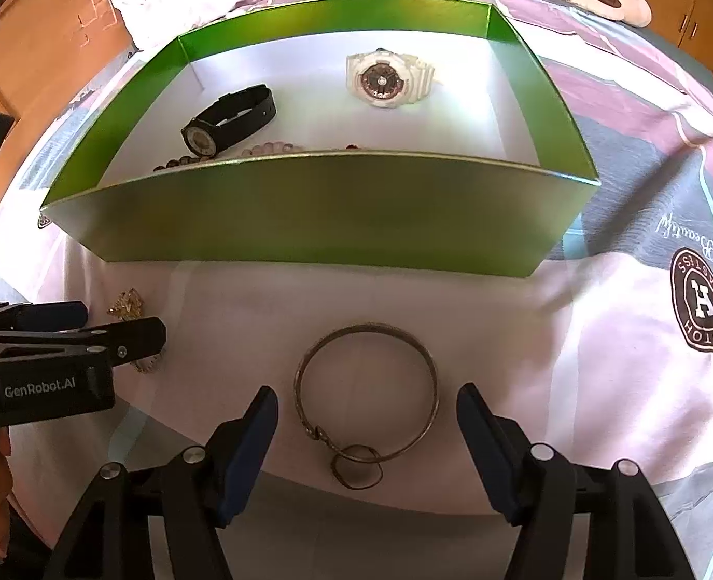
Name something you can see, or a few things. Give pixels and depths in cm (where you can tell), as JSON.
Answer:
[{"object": "metal bangle", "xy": [367, 385]}, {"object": "bedspread", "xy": [609, 365], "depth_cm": 12.1}]

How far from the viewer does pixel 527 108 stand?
0.134 m

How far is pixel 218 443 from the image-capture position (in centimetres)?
7.7

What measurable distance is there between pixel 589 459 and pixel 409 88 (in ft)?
0.792

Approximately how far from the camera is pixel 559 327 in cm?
13.0

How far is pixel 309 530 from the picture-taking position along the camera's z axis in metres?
0.109

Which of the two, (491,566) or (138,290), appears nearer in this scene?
(491,566)

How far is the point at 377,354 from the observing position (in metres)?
0.138

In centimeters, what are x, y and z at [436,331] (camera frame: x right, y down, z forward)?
(3.6, 1.8, 13.9)

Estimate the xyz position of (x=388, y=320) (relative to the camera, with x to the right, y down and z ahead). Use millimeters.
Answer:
(14, 14, 143)

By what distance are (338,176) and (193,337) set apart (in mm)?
112

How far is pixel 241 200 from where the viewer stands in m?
0.114

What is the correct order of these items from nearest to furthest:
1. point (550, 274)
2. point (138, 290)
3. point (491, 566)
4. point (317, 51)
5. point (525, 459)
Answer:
1. point (525, 459)
2. point (491, 566)
3. point (550, 274)
4. point (138, 290)
5. point (317, 51)

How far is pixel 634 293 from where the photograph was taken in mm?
133

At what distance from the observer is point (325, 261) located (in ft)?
0.511

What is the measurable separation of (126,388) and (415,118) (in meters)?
0.251

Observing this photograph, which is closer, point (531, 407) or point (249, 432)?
point (249, 432)

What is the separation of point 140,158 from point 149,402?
19.0 cm
